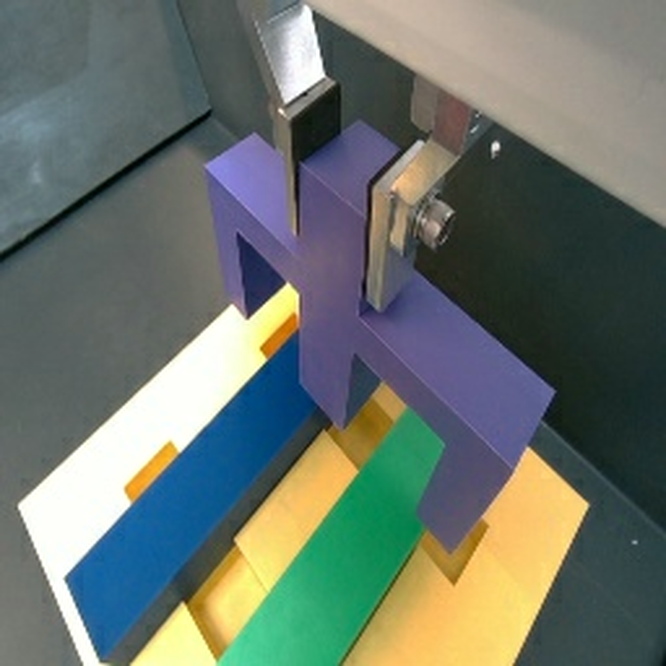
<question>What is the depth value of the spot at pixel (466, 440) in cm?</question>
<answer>13.3 cm</answer>
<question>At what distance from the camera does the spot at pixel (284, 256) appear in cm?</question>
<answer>16.9 cm</answer>
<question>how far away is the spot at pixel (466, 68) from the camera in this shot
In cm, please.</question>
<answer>7.2 cm</answer>
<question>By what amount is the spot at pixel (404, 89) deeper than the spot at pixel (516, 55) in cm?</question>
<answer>22.8 cm</answer>
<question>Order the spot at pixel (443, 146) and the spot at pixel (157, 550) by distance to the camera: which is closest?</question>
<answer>The spot at pixel (443, 146)</answer>
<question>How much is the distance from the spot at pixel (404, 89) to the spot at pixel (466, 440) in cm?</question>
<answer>22.5 cm</answer>
